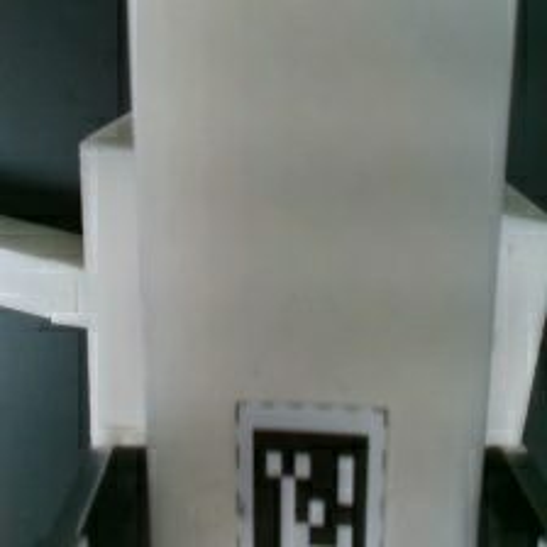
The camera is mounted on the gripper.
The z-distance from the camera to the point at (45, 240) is 8.9 inches.
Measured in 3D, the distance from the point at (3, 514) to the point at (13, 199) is 5.4 inches.
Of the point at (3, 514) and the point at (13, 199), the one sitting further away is the point at (3, 514).
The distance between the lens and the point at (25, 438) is 10.6 inches.
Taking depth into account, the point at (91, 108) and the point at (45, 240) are 2.0 inches apart.
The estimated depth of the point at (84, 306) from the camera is 8.5 inches.
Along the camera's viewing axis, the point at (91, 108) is 9.1 inches out.
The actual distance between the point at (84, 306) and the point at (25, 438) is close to 4.0 inches.
